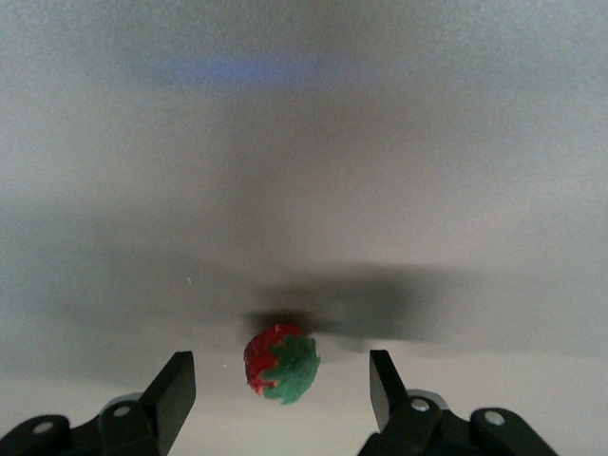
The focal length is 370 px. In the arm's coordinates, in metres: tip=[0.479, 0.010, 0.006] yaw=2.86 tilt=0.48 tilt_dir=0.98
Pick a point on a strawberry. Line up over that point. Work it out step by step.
Strawberry: at (281, 360)
Going straight down, the gripper lands at: (282, 363)
Gap right in the image ≈ 0.002 m
Gap up in the image ≈ 0.014 m
Image right, in the arm's axes = (cos(yaw), sin(yaw)) = (cos(2.86), sin(2.86)) = (-0.961, 0.278)
Image up, in the arm's axes = (-sin(yaw), cos(yaw)) = (-0.278, -0.961)
Move = gap right × image right + gap up × image up = 0.002 × (-0.961, 0.278) + 0.014 × (-0.278, -0.961) = (-0.006, -0.013) m
Goal = tip + move = (0.479, 0.010) + (-0.006, -0.013) = (0.473, -0.003) m
Distance to move = √((-0.006)² + (-0.013)²) = 0.014 m
Lined up to begin with (within 0.02 m)? 0.014 < 0.02, so yes
